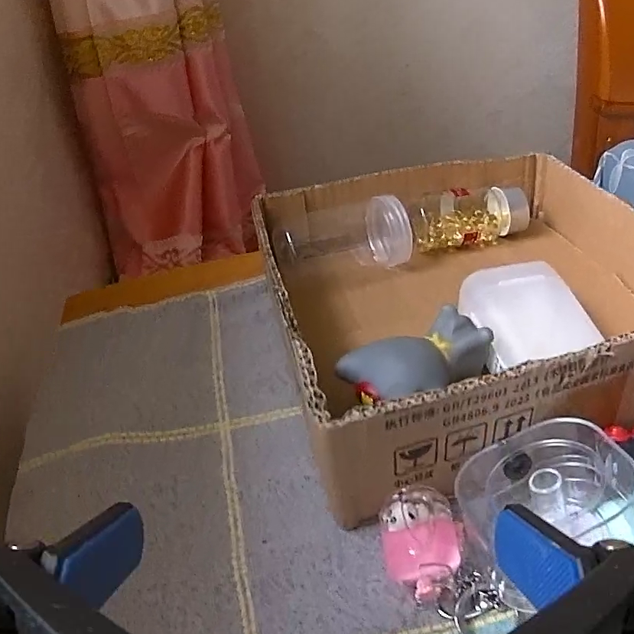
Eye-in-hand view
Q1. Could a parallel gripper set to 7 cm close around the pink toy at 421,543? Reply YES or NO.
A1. YES.

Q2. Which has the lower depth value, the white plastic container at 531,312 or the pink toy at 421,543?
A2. The pink toy.

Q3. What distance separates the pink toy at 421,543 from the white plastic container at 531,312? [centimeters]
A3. 14.0 cm.

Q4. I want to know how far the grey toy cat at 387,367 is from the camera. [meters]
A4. 0.274 m.

